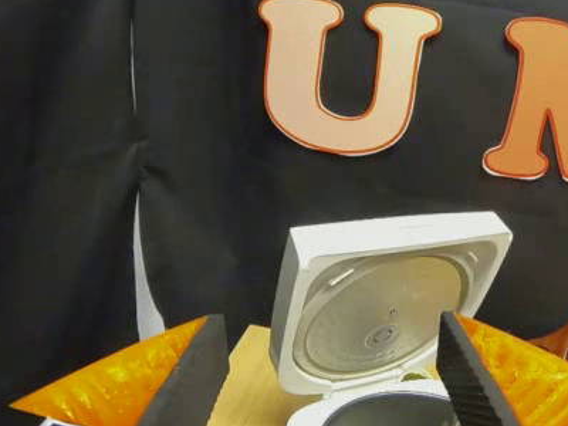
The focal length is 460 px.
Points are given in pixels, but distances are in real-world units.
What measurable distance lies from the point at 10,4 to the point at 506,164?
0.90 metres

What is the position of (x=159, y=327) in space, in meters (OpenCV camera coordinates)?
(-0.315, 0.336, 1.095)

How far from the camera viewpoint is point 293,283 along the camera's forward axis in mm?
356

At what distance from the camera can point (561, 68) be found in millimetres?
627

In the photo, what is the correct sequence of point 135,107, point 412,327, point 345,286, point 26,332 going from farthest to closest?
point 135,107, point 26,332, point 412,327, point 345,286

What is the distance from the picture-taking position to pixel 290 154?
878mm

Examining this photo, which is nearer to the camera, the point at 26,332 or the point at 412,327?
the point at 412,327

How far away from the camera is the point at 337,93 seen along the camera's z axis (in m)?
0.79

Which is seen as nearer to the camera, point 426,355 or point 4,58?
point 426,355

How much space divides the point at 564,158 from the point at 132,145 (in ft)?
2.88

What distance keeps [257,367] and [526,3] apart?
33.87 inches

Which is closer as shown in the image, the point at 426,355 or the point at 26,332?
the point at 426,355

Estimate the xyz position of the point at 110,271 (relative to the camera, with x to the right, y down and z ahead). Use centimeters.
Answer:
(-38.5, 16.0, 95.6)

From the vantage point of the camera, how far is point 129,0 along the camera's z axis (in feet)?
2.79

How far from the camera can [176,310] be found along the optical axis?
1071 millimetres

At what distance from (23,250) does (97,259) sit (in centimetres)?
20.8

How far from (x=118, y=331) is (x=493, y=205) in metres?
0.87

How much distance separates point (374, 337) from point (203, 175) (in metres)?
0.62

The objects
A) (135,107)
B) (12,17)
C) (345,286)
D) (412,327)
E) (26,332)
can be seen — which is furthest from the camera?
(135,107)

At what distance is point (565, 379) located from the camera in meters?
0.10

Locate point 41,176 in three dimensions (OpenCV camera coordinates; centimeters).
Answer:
(-43.8, -5.5, 73.7)

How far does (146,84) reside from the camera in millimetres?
902

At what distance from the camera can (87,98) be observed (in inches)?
31.79
